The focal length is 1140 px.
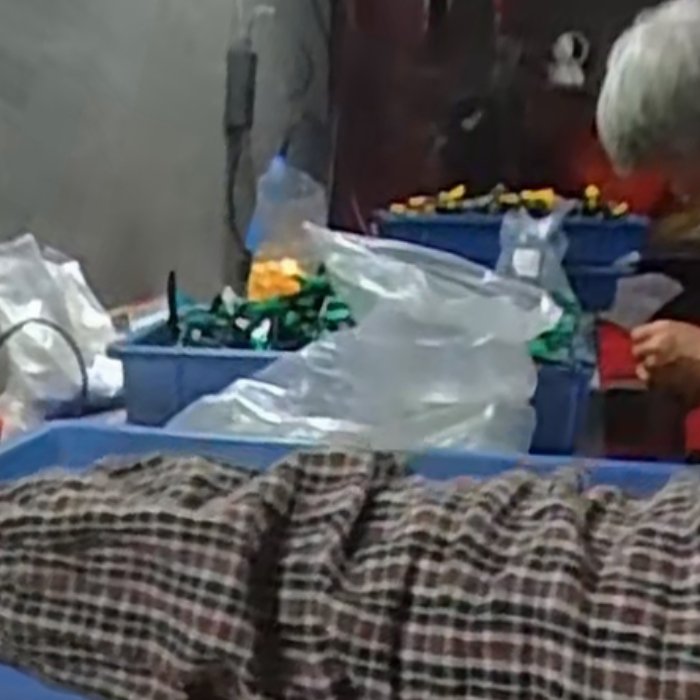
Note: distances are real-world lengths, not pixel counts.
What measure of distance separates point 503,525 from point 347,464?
5.5 cm

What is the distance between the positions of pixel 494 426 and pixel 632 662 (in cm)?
58.2

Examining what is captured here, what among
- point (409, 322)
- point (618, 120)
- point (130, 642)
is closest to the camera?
point (130, 642)

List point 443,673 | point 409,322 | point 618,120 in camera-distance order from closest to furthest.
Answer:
point 443,673 → point 409,322 → point 618,120

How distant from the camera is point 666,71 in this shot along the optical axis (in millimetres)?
1145

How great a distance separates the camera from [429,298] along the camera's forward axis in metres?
0.807

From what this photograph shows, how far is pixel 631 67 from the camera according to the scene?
3.685 feet

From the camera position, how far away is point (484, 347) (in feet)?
2.633

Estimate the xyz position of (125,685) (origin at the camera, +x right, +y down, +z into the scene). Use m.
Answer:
(-0.067, 0.099, 0.332)

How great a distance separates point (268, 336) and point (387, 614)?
79.9 cm

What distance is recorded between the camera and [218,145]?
7.278 ft

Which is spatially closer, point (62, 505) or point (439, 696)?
point (439, 696)

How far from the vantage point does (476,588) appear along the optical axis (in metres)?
0.301

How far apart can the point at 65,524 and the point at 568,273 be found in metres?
1.513

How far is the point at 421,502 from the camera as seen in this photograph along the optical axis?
337 millimetres

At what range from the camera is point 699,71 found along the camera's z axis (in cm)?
114.2

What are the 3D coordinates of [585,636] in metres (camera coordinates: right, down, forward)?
(0.057, 0.070, 0.283)

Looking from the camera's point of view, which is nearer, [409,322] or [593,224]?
[409,322]

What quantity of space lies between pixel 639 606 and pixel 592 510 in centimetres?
4.1

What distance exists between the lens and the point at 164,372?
1055 millimetres

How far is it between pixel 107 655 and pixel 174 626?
27 mm

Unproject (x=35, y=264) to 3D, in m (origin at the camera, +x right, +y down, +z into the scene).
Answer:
(-0.340, -0.093, 1.221)

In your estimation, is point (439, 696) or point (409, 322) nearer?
point (439, 696)
